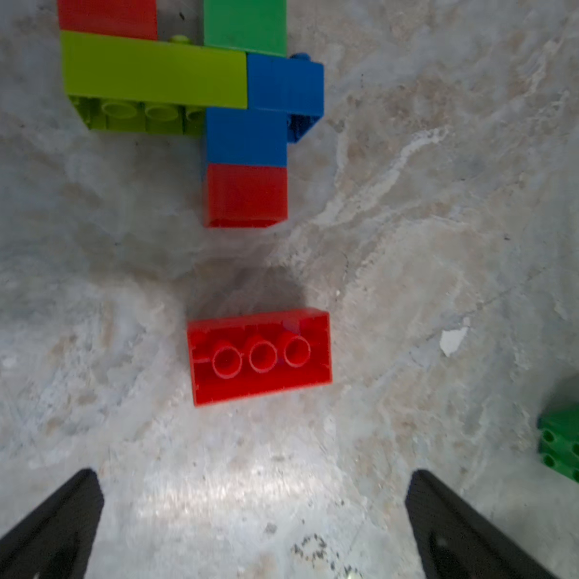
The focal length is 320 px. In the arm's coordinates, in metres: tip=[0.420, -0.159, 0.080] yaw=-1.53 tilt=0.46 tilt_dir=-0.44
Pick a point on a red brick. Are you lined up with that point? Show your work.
Red brick: pixel (260, 357)
Going straight down, the gripper lands at: (228, 410)
Gap right in the picture ≈ 0.016 m
Gap up in the picture ≈ 0.019 m
Picture right, in the arm's axes = (cos(yaw), sin(yaw)) = (cos(-1.53), sin(-1.53)) = (0.041, -0.999)
Picture up, in the arm's axes = (-sin(yaw), cos(yaw)) = (0.999, 0.041)
Move = gap right × picture right + gap up × picture up = 0.016 × (0.041, -0.999) + 0.019 × (0.999, 0.041) = (0.020, -0.015) m
Goal = tip + move = (0.420, -0.159) + (0.020, -0.015) = (0.440, -0.174) m
Length of the move = √(0.020² + (-0.015)²) = 0.025 m
Lined up (within 0.02 m)? 0.025 ≥ 0.02, so no
